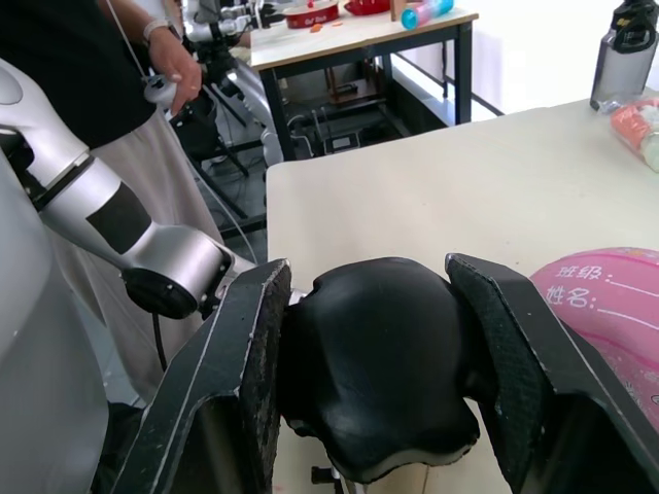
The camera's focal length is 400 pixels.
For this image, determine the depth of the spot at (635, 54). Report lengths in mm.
The spot at (635, 54) lies at roughly 703 mm from the camera.
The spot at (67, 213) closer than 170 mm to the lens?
Nope.
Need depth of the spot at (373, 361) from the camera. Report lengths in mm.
The distance from the camera to the spot at (373, 361) is 72 mm.
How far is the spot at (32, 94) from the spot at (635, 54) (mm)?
distance from the spot at (32, 94) to the spot at (635, 54) is roughly 900 mm
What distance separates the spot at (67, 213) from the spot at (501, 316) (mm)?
The spot at (67, 213) and the spot at (501, 316) are 342 mm apart.
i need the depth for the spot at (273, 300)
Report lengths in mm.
The depth at the spot at (273, 300) is 82 mm.
